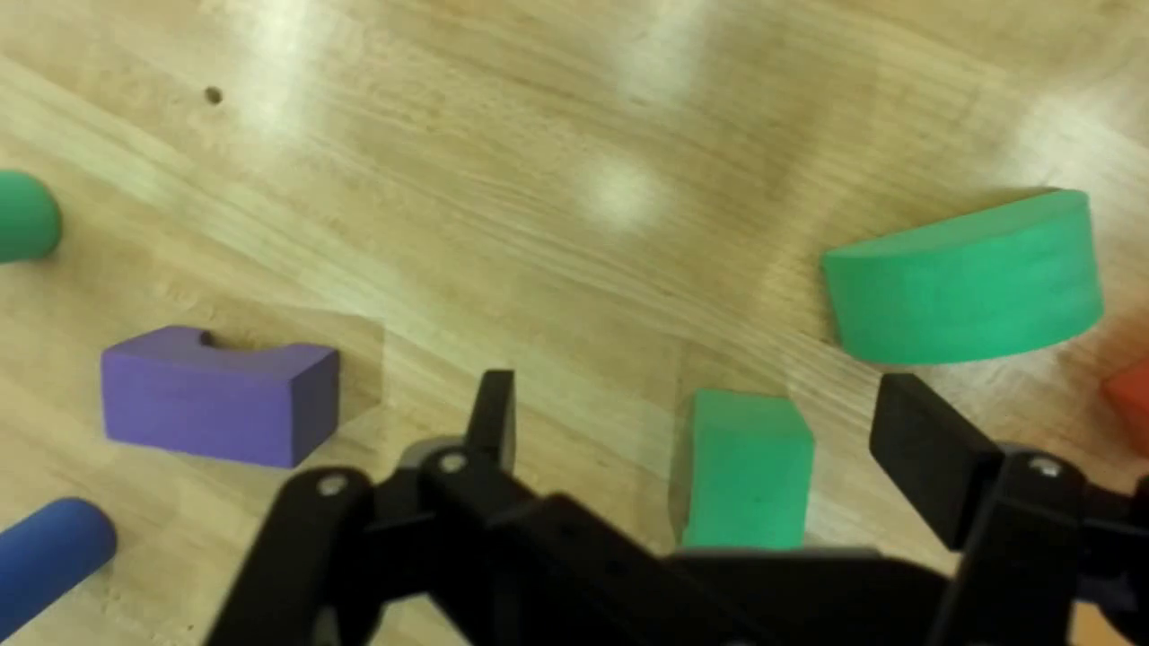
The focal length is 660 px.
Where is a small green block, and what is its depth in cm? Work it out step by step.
Position in the image: (751, 476)
Edges: (694, 468), (811, 477)
Size in pixels = sqrt((811 - 694)^2 + (477 - 468)^2) = 117 px
Real size: about 3.8 cm
Depth = focal length * real size / size in pixels = 660 * 3.8 / 117 = 21.4 cm
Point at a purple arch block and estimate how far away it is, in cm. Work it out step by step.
Position in the image: (206, 394)
Edges: (210, 457), (225, 349)
Size in pixels = sqrt((225 - 210)^2 + (457 - 349)^2) = 109 px
Real size: about 4.0 cm
Depth = focal length * real size / size in pixels = 660 * 4.0 / 109 = 24.2 cm
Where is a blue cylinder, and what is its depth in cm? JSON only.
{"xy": [53, 556], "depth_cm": 28.2}
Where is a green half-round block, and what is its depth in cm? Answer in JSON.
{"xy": [965, 279], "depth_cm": 19.3}
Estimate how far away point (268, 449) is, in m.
0.24
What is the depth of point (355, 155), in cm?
24.7
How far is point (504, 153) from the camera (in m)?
0.24
